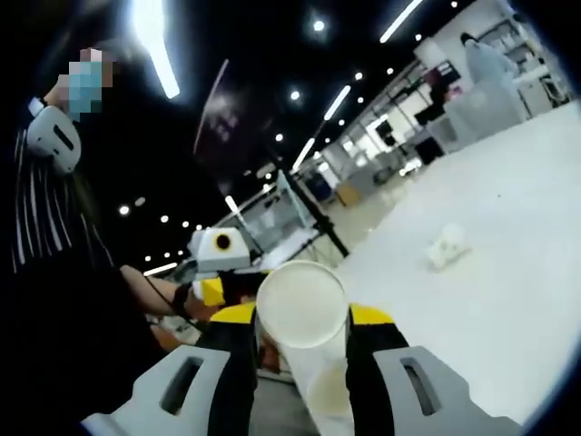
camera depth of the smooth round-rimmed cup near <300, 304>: 0.101 m
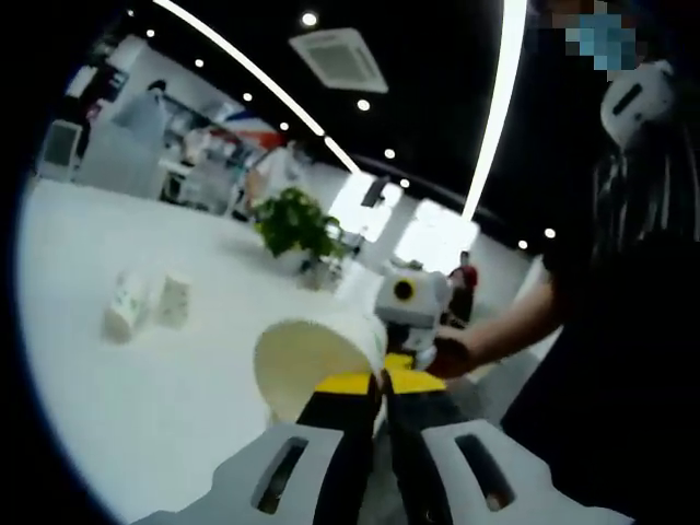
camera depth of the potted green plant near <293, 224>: 0.731 m
